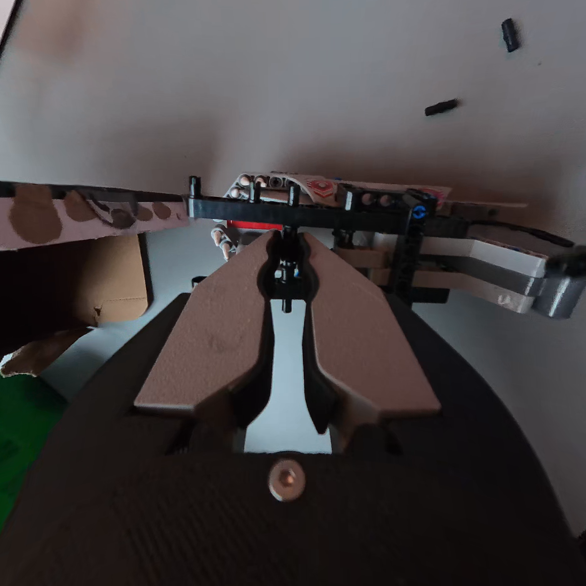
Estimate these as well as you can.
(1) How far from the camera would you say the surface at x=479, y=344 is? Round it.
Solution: About 8 in
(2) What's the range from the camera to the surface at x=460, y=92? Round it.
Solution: About 7 in
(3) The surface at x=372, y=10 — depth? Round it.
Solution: About 7 in
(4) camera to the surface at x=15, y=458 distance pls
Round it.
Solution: About 9 in
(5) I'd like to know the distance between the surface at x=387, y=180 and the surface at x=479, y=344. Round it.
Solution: About 5 in
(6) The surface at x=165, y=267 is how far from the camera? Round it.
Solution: About 9 in
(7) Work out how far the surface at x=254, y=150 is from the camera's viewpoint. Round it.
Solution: About 8 in
